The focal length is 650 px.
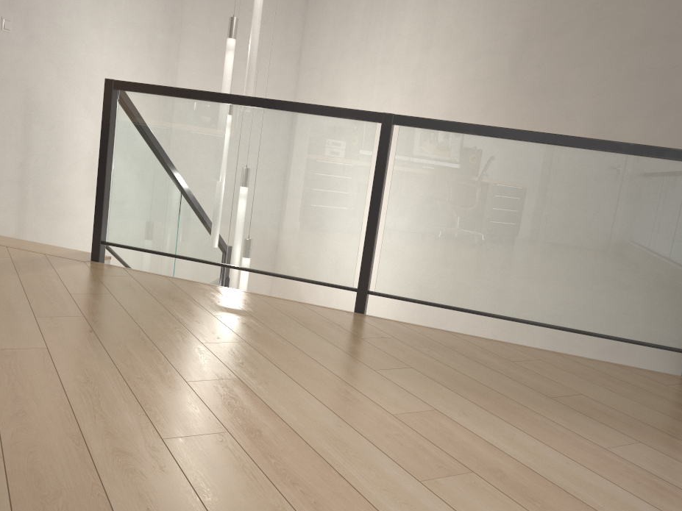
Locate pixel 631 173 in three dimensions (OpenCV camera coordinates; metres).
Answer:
(1.31, -0.37, 2.95)

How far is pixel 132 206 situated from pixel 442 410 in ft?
7.27

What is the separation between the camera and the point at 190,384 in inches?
80.3

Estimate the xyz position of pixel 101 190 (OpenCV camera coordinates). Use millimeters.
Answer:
(-1320, -356, 3593)

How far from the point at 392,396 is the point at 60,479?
3.62 ft

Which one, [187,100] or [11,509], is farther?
[187,100]

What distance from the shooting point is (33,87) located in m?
4.29

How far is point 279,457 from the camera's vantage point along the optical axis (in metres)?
1.64

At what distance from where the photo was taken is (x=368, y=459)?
1697 millimetres

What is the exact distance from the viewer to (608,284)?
302 cm

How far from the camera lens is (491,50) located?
4.28 meters

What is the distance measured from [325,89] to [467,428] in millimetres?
4671

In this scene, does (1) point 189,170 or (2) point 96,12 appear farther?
(2) point 96,12

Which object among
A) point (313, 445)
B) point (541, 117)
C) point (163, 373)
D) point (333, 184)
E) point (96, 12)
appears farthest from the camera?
point (96, 12)

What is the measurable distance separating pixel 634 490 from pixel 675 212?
1606 mm

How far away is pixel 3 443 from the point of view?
1.52 m

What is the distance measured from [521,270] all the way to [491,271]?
0.47ft

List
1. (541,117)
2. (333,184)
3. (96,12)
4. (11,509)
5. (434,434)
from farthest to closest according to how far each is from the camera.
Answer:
(96,12), (541,117), (333,184), (434,434), (11,509)

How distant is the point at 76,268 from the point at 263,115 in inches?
49.7

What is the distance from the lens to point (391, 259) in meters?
3.26

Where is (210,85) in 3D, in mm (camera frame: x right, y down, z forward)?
(-1236, -1613, 6211)

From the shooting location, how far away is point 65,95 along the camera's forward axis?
4.60m

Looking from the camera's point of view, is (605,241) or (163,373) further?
(605,241)
